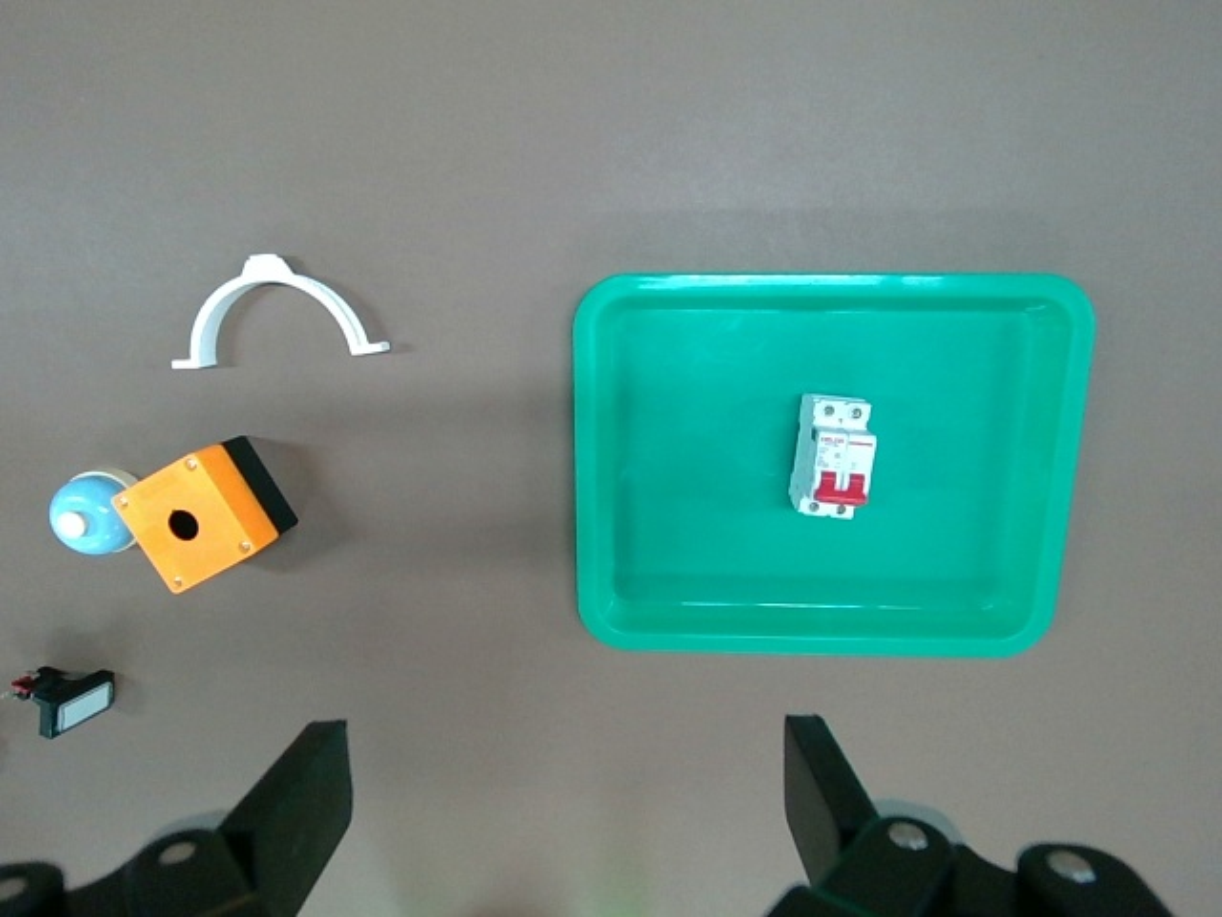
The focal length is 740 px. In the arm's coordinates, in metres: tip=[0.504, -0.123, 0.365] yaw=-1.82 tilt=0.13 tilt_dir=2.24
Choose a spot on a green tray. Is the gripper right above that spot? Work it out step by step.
Green tray: pixel (694, 363)
Where the gripper would land: (635, 433)
Gap right in the image ≈ 0.041 m
Gap up in the image ≈ 0.049 m
Image right, in the arm's axes = (cos(yaw), sin(yaw)) = (cos(-1.82), sin(-1.82)) = (-0.247, -0.969)
Image up, in the arm's axes = (-sin(yaw), cos(yaw)) = (0.969, -0.247)
Move = gap right · image right + gap up · image up = 0.041 · (-0.247, -0.969) + 0.049 · (0.969, -0.247) = (0.037, -0.052) m
New position = tip + move = (0.504, -0.123) + (0.037, -0.052) = (0.541, -0.175) m
Distance to move = √(0.037² + (-0.052)²) = 0.064 m
Lined up (within 0.02 m)? 0.064 ≥ 0.02, so no
